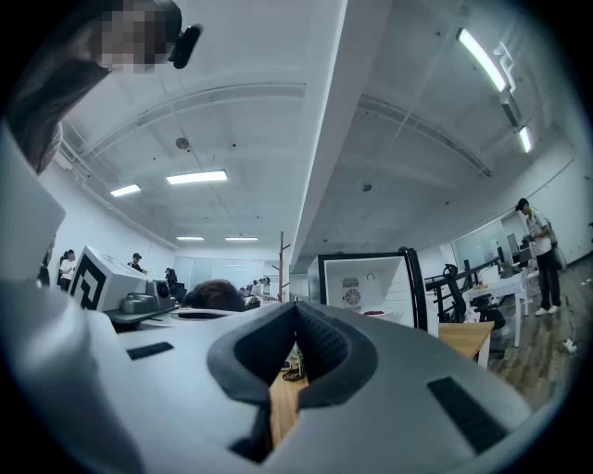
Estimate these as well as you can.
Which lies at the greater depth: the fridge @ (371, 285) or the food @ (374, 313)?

The fridge

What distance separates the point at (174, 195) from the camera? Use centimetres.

305.2 cm

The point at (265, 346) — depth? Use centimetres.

6.8 cm

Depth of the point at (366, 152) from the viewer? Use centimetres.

222.0 cm

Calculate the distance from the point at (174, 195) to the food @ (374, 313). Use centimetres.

469.8 cm

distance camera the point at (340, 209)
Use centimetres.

372.9 cm

